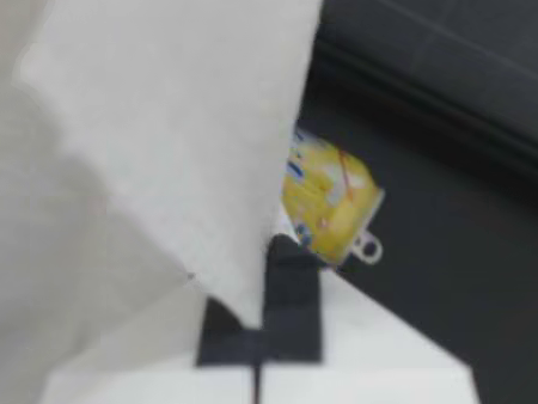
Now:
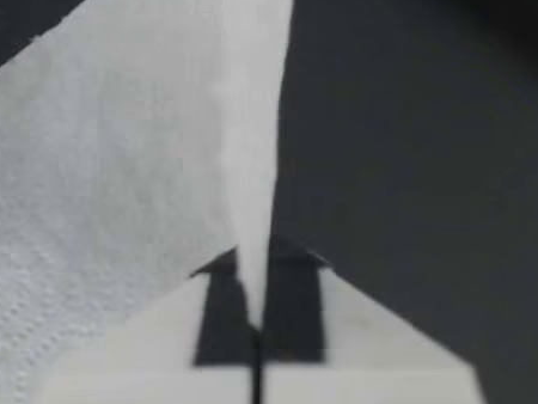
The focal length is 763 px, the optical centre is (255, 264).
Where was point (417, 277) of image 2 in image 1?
out of view
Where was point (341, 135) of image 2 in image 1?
[508, 256]
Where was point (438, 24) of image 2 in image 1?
[535, 207]
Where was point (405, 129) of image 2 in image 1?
[537, 253]
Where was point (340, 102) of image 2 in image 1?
[502, 242]
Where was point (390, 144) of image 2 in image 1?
[532, 259]
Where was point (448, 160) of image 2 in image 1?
out of view
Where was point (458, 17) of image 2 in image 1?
out of view
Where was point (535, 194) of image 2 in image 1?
out of view
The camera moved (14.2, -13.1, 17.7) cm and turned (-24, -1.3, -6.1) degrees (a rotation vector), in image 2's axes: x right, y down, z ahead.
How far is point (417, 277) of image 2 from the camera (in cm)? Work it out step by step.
Same point in image 1: out of view, so can't triangulate
Estimated depth ≈ 22.8 cm
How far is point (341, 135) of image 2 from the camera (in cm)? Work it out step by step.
Same point in image 1: (508, 256)
Lens distortion: small
With the camera's turn undone = (508, 256) rotated by (24, 1.3, 6.1) degrees = (569, -54)
Shift in x = 569 − 341 = 228 px
Pixels from centre = 569 − 255 = 314 px
Depth = (focal length × move right − pixels from centre × move ahead) ÷ shift = (763 × 14.2 − 314 × 17.7) ÷ 228 = (10834.6 − 5557.8) ÷ 228 = 5276.8 ÷ 228 = 23.1 cm
